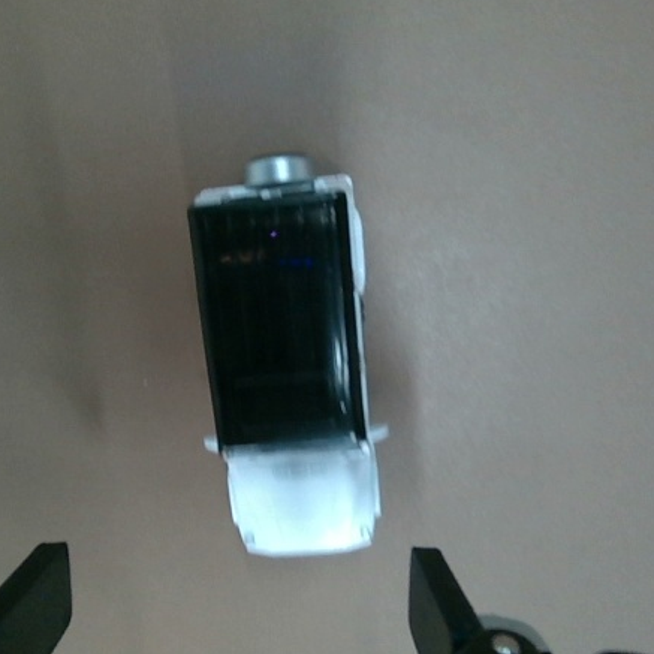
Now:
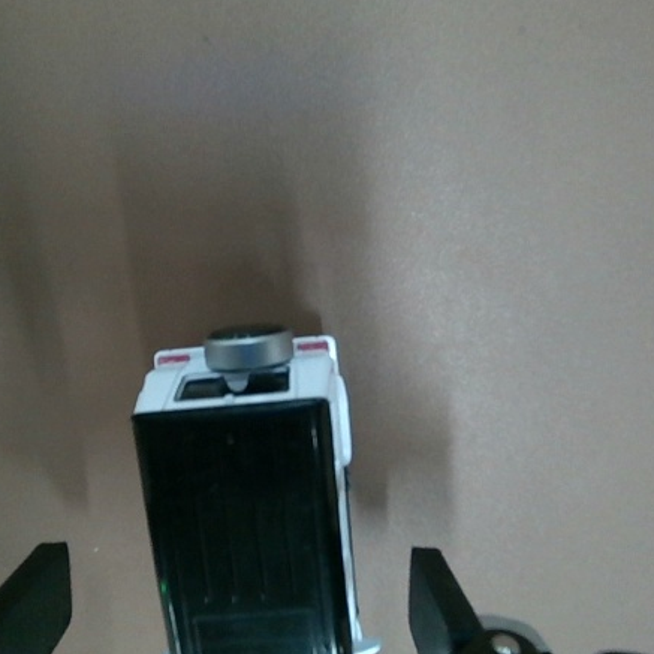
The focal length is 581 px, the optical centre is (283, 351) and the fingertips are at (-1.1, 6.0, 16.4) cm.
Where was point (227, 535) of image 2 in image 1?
[264, 309]
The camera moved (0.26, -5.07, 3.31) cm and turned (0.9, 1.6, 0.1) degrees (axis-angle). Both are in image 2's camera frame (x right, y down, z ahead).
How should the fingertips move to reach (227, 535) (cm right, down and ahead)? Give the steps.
Match in image 1: (264, 309)
Lens distortion: small
Without the rotation = (264, 309) rotated by (-0.9, -1.6, -0.1) degrees = (248, 318)
Shift in y = 318 - 535 = -217 px
Pixels from centre = 318 - 351 = -33 px
Depth = (focal length * move down - pixels from centre * move ahead) / shift = (581 * (-5.07) - (-33) * 3.31) / (-217) = (-2945.67 - (-109.23)) / (-217) = -2836.44 / (-217) = 13.1 cm
Right of the camera = (x - centre x) * depth / focal length = (227 - 283) * 13.1 / 581 = -1.3 cm
Down from the camera = (y - centre y) * depth / focal length = (535 - 351) * 13.1 / 581 = 4.1 cm
From the fingertips = (right, down, depth) - fingertips = (-1.3, 4.1, 13.1) - (-1.1, 6.0, 16.4) = (-0.2, -1.9, -3.3) cm
Between the fingers? no
